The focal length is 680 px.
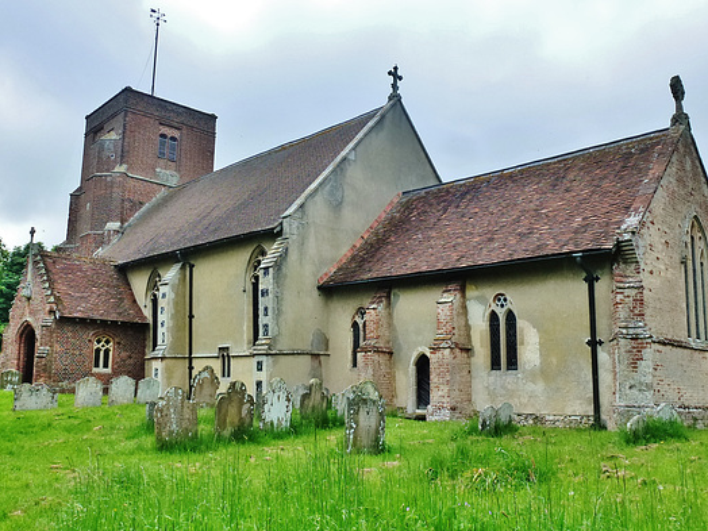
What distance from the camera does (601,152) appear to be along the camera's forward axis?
68.1ft

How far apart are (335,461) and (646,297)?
10584 millimetres

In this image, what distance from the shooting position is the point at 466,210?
21947 mm

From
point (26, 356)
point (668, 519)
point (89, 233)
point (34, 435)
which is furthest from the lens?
point (89, 233)

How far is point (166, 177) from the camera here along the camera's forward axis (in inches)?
1556

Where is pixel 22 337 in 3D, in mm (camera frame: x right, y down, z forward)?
(-13859, 2991, 28031)

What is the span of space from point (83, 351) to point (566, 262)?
1818cm

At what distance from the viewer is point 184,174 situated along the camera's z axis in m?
40.3

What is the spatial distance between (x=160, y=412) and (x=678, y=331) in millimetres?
13017

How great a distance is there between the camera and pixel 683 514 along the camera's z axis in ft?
20.9

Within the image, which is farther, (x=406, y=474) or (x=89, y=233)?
(x=89, y=233)

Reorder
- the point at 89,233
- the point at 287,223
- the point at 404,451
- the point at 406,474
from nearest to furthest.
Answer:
the point at 406,474 → the point at 404,451 → the point at 287,223 → the point at 89,233

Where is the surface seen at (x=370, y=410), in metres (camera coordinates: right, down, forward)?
(0.28, 2.44, 11.52)

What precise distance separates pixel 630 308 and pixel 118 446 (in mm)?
11340

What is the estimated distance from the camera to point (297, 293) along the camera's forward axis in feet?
72.1

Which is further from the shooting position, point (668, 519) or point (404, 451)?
point (404, 451)

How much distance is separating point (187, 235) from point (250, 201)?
117 inches

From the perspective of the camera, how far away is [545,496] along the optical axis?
23.7ft

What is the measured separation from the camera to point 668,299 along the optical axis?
17307mm

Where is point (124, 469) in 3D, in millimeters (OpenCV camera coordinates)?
(-3024, 2693, 8903)

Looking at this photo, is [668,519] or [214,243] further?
[214,243]

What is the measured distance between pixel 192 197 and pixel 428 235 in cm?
1533

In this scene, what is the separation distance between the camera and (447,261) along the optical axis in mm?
19225
